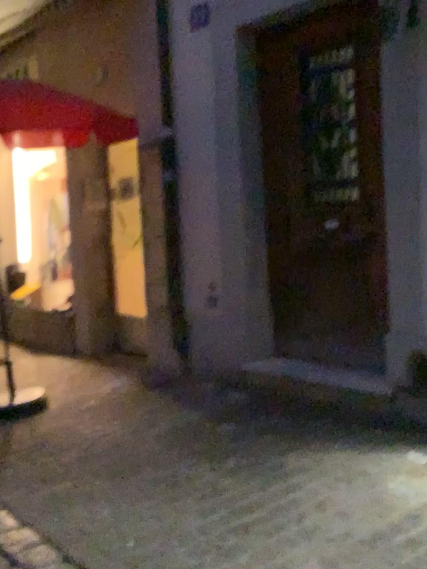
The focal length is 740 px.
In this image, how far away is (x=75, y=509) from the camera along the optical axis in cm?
325

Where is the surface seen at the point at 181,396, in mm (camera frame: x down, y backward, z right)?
(705, -4749, -197)

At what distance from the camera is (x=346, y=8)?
4265 mm

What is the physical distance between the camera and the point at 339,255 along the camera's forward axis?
14.7 feet

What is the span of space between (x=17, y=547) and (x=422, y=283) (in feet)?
7.32

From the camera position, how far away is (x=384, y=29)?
3.68m

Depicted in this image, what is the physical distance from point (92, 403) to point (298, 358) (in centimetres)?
135

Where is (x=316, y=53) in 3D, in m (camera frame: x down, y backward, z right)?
(-1.44, -4.48, 0.64)

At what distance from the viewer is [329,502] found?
3011 millimetres

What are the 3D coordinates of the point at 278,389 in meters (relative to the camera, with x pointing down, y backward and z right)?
(0.65, -4.63, 0.40)

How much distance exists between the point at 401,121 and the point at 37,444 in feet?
8.57

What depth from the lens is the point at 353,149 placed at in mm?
4308

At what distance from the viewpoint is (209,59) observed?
16.1 ft

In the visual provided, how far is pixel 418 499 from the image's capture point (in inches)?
116

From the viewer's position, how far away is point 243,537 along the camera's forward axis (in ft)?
9.26
